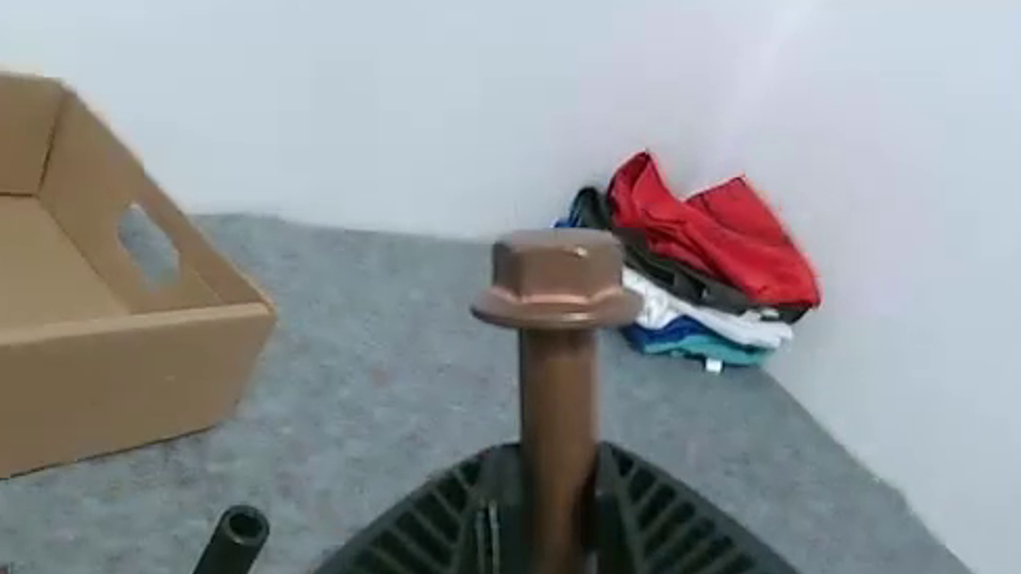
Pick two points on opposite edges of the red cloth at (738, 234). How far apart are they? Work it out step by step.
True size ≈ 18.0 cm
Edges: (613, 175), (808, 267)
Size in pixels = √((808 - 613)² + (267 - 175)²) = 216 px
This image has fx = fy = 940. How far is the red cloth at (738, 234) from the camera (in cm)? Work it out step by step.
Depth = focal length · true size / size in pixels = 940 · 18.0 / 216 = 78.3 cm
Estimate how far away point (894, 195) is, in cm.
74.4
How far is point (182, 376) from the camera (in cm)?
37.7
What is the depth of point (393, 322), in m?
0.569
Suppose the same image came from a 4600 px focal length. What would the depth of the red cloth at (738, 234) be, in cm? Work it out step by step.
Depth = focal length · true size / size in pixels = 4600 · 18.0 / 216 = 383.3 cm
